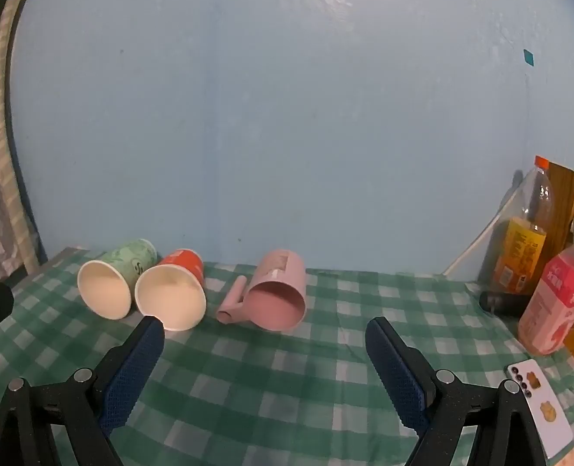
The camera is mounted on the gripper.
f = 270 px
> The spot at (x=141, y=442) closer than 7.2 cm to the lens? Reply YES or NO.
NO.
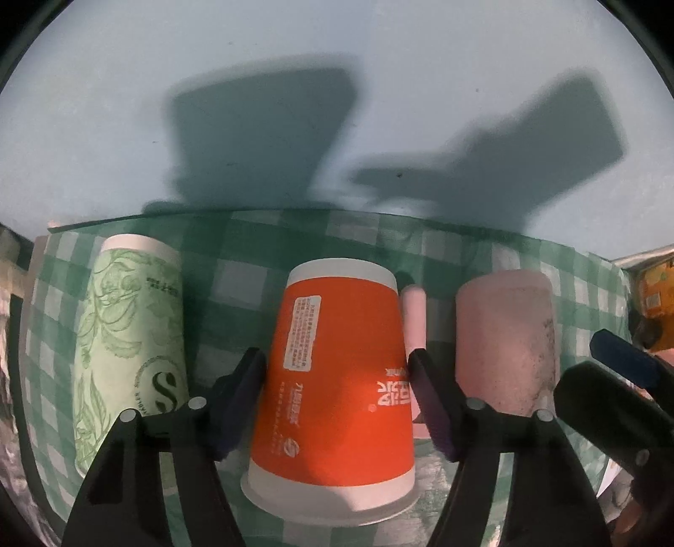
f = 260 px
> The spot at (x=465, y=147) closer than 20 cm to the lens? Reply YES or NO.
YES.
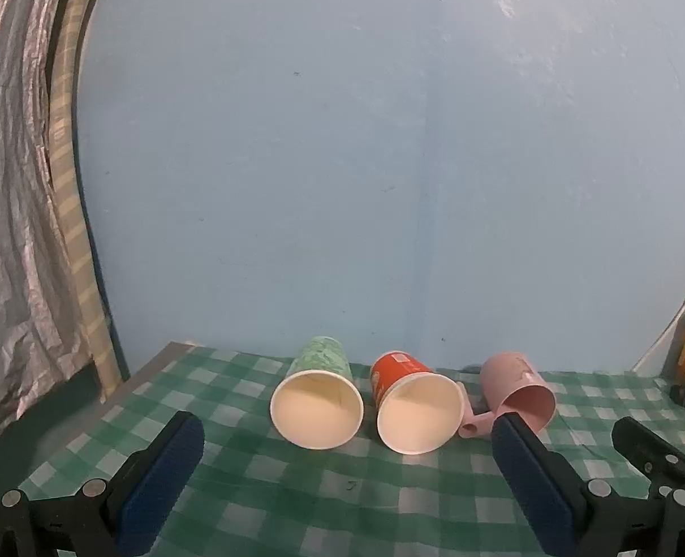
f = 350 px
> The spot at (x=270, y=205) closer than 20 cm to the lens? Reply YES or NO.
NO.
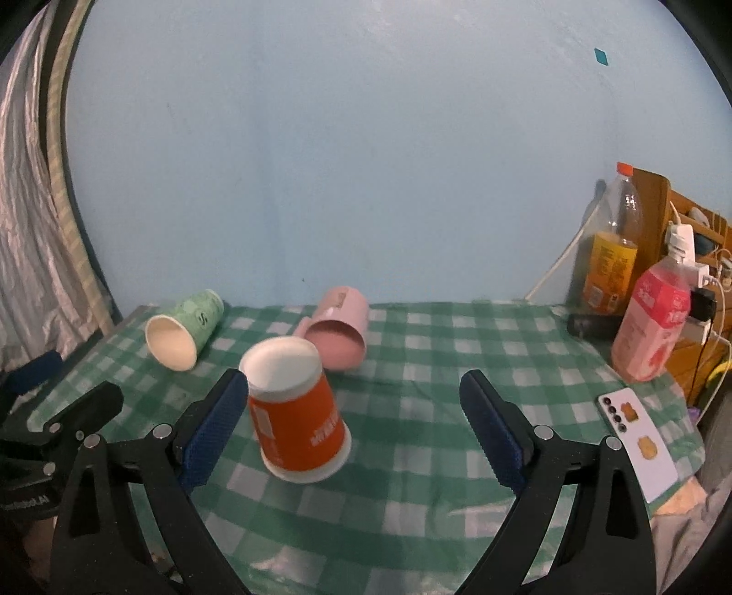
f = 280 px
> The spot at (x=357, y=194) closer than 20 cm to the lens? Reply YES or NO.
NO.
